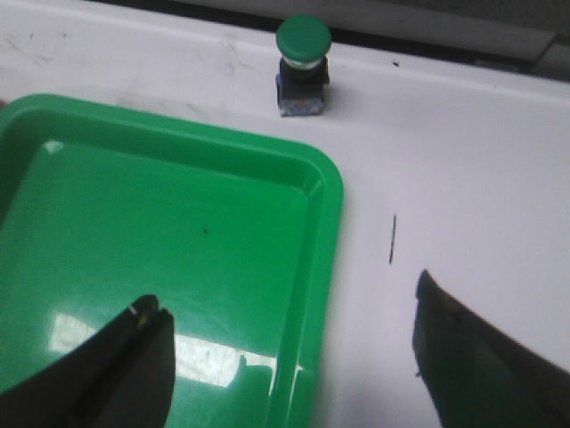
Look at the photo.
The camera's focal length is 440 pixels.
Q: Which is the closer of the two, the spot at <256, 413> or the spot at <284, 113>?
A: The spot at <256, 413>.
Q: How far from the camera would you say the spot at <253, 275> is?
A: 0.315 m.
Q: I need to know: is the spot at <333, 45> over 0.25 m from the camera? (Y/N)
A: Y.
